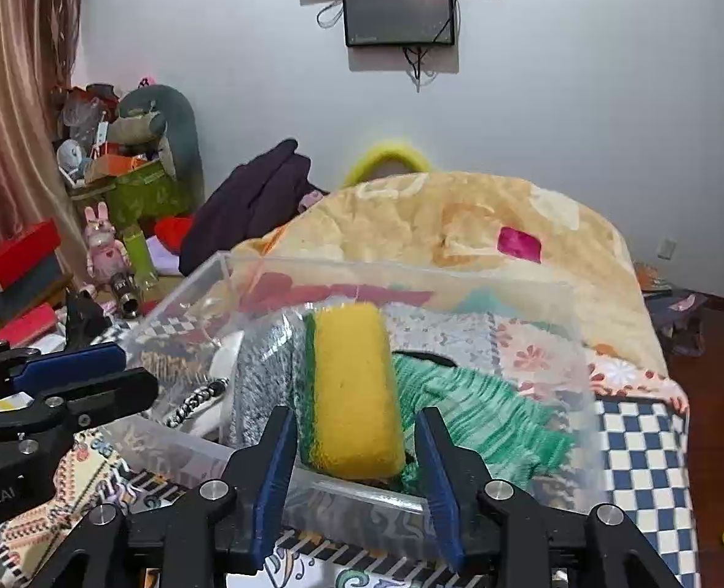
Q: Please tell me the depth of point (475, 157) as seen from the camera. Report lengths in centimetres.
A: Around 139.8 cm.
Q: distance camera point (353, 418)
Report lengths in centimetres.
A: Around 12.3 cm.
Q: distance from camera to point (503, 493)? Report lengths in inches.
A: Around 2.8 in.
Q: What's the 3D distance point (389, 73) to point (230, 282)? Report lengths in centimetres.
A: Around 132.6 cm.
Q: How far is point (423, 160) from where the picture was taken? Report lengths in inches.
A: Around 57.0 in.
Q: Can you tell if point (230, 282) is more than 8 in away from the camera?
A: Yes.
